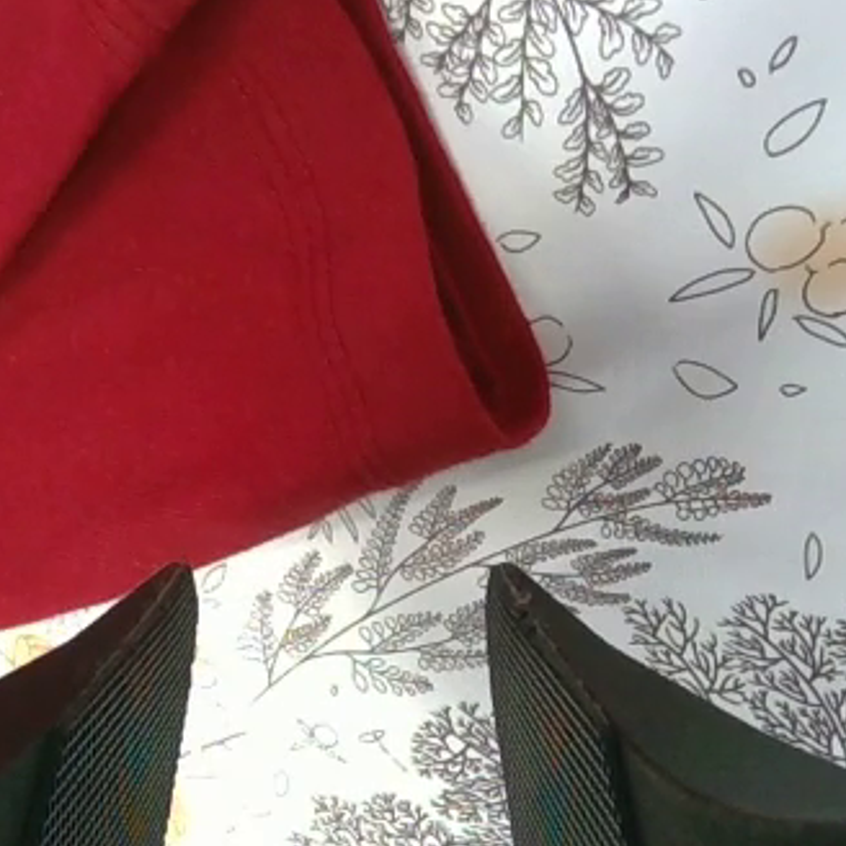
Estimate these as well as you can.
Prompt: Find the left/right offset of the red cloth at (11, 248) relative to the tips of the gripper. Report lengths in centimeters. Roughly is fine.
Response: To be in line with the red cloth, the fingertips should slide 6 cm to the left.

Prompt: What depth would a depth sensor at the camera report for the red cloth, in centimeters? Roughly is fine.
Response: From where the picture was taken, the red cloth is about 19 cm away.

